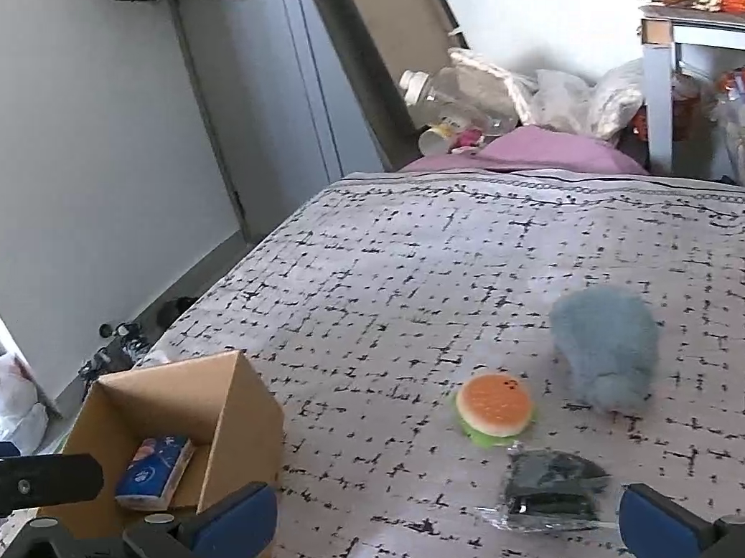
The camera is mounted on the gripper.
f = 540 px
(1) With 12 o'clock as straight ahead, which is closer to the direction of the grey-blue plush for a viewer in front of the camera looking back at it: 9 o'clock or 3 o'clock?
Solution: 9 o'clock.
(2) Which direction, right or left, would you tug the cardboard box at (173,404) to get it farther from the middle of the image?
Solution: Left.
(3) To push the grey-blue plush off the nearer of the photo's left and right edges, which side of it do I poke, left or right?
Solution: Left.
